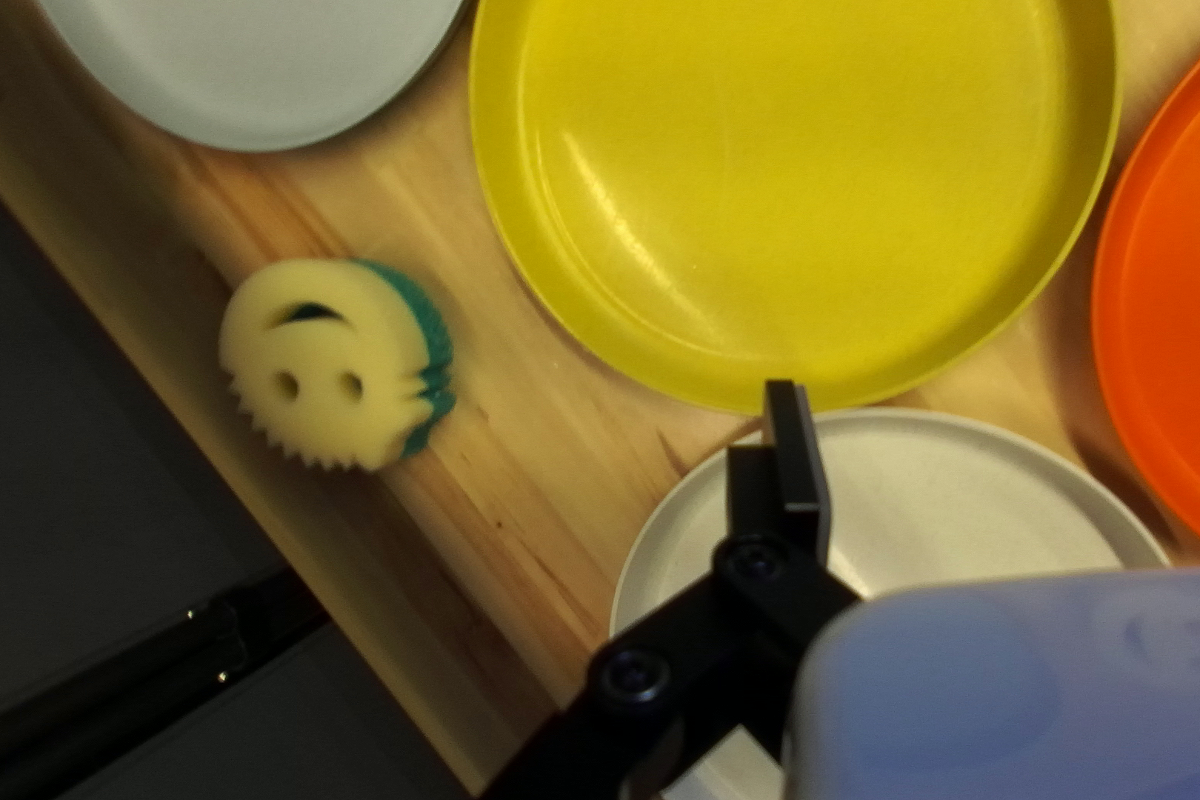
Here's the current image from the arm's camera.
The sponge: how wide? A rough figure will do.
Looks like 104 mm.
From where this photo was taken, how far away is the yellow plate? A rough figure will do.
327 mm or so.
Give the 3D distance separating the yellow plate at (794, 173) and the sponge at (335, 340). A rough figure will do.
roughly 215 mm
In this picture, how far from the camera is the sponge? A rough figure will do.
355 mm.
